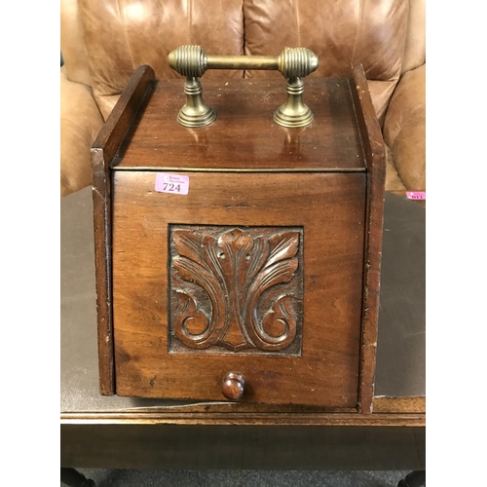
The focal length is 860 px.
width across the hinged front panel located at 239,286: 28.0 centimeters
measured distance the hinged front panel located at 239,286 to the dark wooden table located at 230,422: 18.6 centimeters
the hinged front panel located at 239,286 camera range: 97.8 centimeters
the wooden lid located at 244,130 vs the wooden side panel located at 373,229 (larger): the wooden side panel
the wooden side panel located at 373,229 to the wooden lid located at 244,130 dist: 20.3 centimeters
